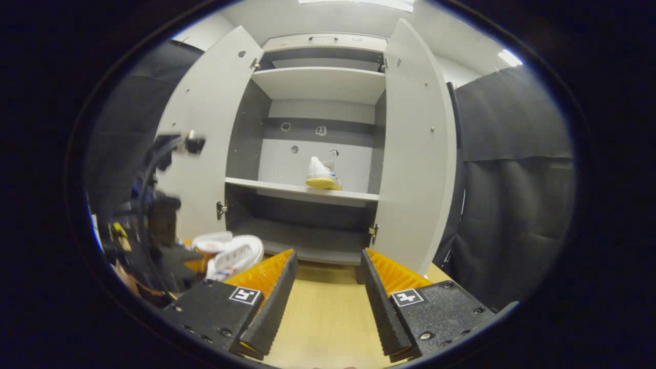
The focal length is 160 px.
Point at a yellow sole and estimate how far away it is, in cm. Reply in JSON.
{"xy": [324, 183], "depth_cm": 40.5}
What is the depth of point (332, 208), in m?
0.67
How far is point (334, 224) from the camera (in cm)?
67.8
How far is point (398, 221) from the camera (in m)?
0.28
